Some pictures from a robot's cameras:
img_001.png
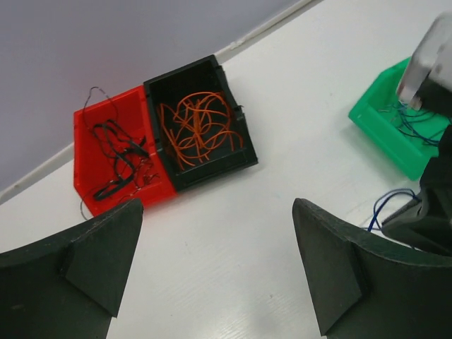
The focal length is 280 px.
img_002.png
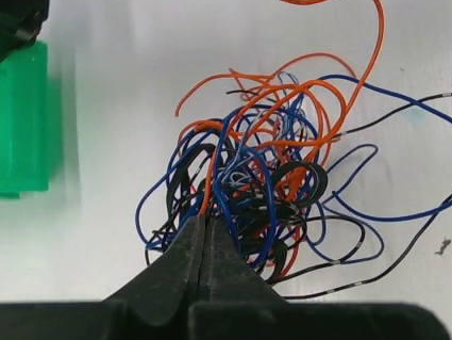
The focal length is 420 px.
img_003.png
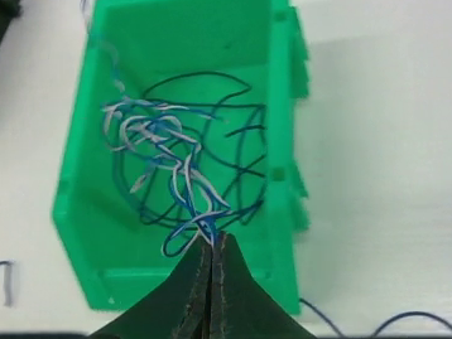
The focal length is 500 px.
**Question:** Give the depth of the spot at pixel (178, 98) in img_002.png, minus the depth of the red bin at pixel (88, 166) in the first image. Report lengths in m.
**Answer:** -0.068 m

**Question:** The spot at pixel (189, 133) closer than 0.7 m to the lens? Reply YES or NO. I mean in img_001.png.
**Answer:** YES

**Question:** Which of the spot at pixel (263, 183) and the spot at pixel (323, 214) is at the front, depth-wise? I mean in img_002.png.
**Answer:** the spot at pixel (263, 183)

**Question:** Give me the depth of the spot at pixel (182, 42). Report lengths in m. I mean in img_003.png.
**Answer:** 0.325 m

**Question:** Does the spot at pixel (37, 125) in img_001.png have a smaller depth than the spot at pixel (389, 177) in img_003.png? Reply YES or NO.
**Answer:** NO

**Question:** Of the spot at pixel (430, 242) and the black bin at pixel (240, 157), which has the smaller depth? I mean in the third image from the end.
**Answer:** the spot at pixel (430, 242)

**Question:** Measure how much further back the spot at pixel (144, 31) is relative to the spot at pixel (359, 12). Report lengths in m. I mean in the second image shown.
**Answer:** 0.056 m

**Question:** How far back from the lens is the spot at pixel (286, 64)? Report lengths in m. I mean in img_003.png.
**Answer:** 0.250 m

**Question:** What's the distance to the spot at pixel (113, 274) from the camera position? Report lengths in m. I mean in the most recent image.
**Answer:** 0.267 m

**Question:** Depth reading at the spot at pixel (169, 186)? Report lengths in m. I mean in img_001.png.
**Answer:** 0.371 m

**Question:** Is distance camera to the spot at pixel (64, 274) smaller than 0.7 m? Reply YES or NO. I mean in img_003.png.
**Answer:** YES

